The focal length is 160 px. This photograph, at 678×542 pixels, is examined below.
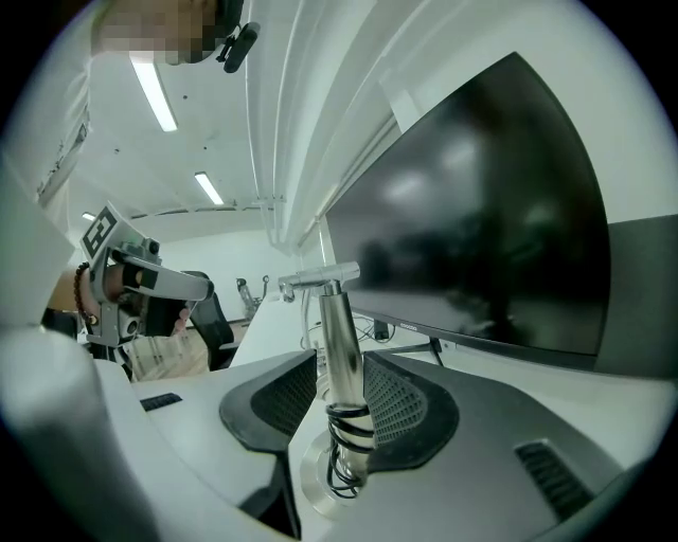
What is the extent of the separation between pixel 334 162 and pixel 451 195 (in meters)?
1.152

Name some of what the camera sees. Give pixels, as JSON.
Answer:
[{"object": "black cord", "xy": [350, 427]}]

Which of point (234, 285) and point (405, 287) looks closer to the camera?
point (405, 287)

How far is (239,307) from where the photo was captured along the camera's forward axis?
3375mm

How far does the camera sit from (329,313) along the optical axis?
104 millimetres

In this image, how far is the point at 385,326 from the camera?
504mm

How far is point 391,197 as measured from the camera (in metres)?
0.278

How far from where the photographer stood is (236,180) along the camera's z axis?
8.775ft

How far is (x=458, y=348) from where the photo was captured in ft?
1.015

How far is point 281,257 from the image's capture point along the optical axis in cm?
404.6

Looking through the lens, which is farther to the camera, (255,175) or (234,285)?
(234,285)

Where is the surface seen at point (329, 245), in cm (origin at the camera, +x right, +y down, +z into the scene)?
(-12.2, -29.5, 189.4)

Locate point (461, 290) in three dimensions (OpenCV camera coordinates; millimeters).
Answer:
(174, 30, 197)

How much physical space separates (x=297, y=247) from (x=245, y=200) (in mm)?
1835

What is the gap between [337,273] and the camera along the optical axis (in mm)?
122

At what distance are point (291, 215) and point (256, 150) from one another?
4.439ft

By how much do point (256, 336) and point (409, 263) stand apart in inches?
28.78

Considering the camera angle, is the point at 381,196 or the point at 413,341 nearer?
the point at 381,196
